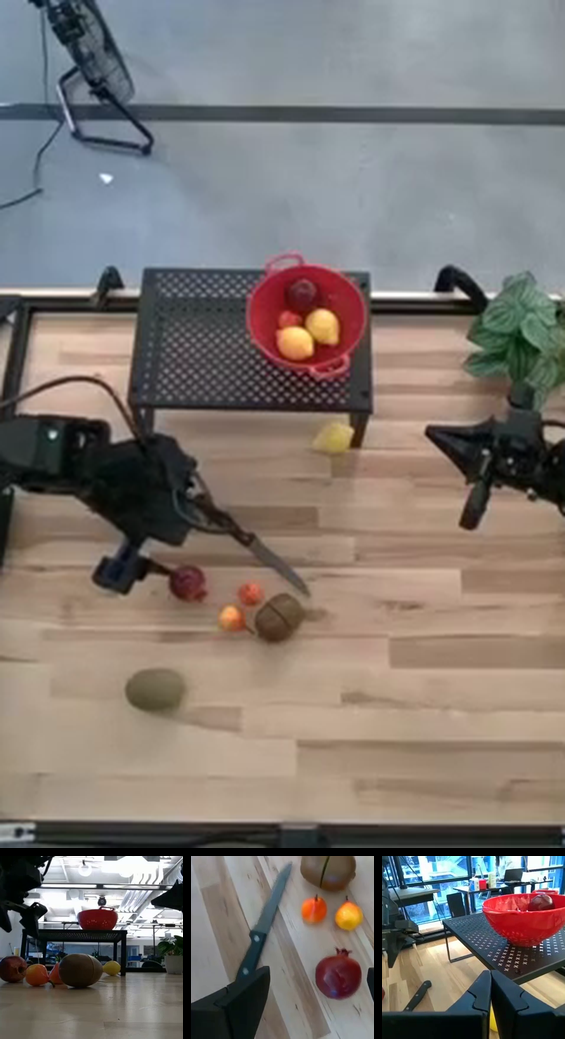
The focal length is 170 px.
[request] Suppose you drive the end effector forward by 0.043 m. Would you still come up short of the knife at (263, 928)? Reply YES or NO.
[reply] YES.
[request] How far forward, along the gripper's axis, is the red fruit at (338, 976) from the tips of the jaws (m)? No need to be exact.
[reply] 0.04 m.
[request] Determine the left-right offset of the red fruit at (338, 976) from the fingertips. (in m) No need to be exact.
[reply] Right: 0.02 m.
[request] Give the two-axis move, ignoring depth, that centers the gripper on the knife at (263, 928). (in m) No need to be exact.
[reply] Left: 0.06 m / up: 0.01 m.
